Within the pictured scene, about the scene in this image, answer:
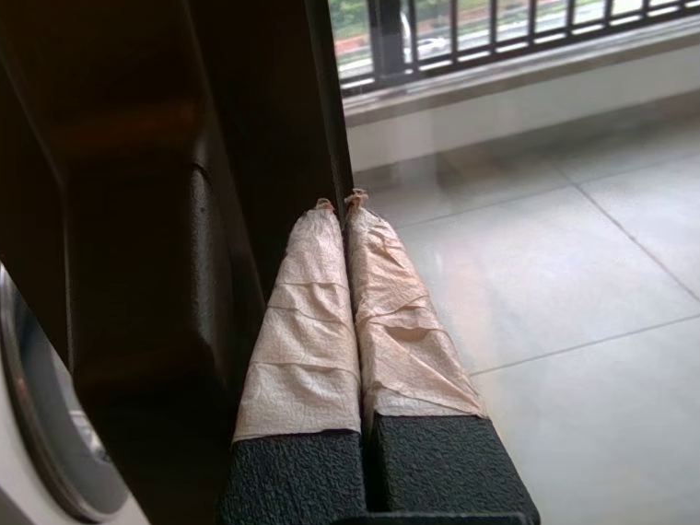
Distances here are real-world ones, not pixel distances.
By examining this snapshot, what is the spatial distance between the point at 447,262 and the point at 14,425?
1.157 metres

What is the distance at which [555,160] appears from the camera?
6.010 ft

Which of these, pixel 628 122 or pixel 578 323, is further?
pixel 628 122

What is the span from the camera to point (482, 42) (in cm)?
174.1

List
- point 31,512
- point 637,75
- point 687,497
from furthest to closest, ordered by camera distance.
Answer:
point 637,75
point 687,497
point 31,512

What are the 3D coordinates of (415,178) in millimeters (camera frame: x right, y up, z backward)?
(188, 243, -1773)

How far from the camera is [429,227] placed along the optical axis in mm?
1665

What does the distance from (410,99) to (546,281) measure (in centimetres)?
58.9

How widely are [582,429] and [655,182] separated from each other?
856 millimetres

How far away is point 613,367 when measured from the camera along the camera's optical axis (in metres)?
1.324

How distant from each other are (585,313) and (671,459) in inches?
14.40

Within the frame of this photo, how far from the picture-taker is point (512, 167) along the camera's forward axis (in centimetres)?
181.1

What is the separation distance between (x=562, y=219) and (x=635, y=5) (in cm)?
75.7

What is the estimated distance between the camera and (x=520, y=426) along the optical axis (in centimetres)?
123.0

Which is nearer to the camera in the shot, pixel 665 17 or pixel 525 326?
pixel 525 326

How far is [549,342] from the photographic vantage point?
4.522 ft

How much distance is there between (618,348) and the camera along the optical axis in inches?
53.52

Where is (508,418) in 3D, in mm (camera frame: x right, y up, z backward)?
(318, -318, -1245)

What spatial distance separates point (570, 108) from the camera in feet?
5.748

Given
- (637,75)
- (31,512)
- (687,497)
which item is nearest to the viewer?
(31,512)

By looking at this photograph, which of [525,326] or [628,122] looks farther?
[628,122]

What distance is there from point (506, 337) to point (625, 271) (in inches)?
14.78

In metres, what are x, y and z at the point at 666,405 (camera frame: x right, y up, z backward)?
(0.627, -0.287, -1.255)
